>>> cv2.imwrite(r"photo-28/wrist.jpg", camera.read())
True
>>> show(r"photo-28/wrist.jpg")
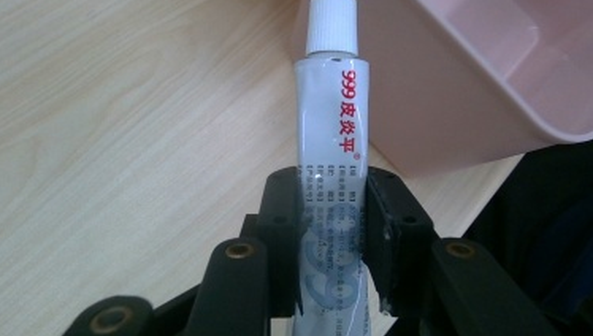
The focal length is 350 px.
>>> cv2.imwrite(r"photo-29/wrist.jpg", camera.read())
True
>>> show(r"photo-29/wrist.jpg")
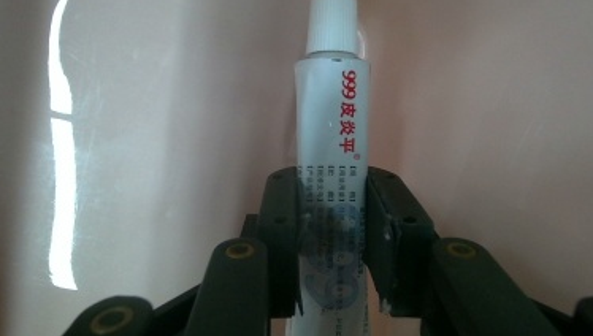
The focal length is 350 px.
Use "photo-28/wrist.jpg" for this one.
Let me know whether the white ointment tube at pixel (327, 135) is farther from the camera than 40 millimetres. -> yes
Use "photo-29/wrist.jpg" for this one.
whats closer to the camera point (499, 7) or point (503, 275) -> point (503, 275)
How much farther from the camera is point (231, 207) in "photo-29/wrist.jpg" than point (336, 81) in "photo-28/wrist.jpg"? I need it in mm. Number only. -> 55
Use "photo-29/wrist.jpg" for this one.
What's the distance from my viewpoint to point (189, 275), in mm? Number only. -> 148
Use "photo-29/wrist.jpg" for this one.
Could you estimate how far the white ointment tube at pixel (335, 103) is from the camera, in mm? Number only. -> 96
